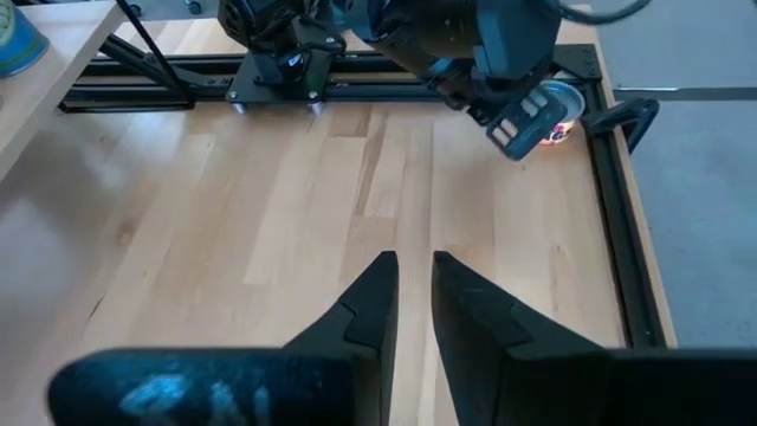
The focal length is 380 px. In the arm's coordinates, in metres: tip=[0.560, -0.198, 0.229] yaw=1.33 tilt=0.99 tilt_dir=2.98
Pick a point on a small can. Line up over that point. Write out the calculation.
Small can: pixel (569, 92)
Going straight down, the gripper lands at: (427, 405)
Offset right in the image ≈ 0.171 m
Offset up in the image ≈ 0.291 m
Image right, in the arm's axes = (cos(yaw), sin(yaw)) = (cos(1.33), sin(1.33)) = (0.238, 0.971)
Image up, in the arm's axes = (-sin(yaw), cos(yaw)) = (-0.971, 0.238)
Move = offset right · image right + offset up · image up = 0.171 · (0.238, 0.971) + 0.291 · (-0.971, 0.238) = (-0.242, 0.235) m
New position = tip + move = (0.560, -0.198) + (-0.242, 0.235) = (0.318, 0.037) m
Length of the move = √((-0.242)² + 0.235²) = 0.337 m
Lined up already (within 0.02 m)? 0.337 ≥ 0.02, so no
